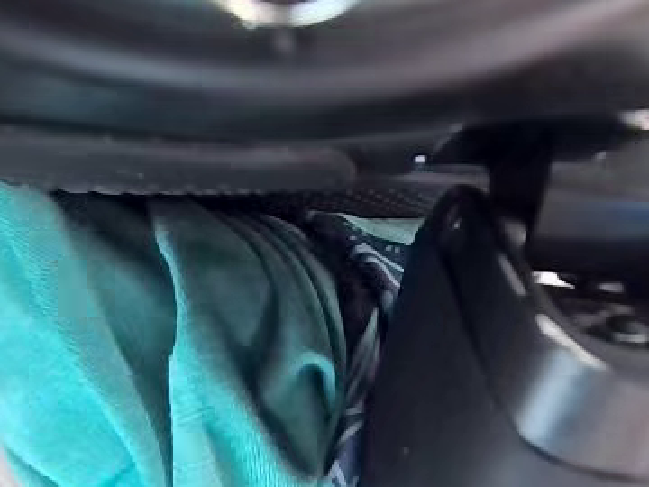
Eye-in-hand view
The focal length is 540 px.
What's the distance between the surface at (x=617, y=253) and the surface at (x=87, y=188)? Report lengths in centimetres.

6.1 cm

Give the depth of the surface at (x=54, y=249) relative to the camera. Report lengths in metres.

0.074 m

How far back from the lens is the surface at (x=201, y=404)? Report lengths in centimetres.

6.9 cm

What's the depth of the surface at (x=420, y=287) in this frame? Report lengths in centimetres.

6.8 cm

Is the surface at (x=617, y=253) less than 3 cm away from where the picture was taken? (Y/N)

N

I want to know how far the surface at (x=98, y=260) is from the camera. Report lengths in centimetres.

7.5 cm

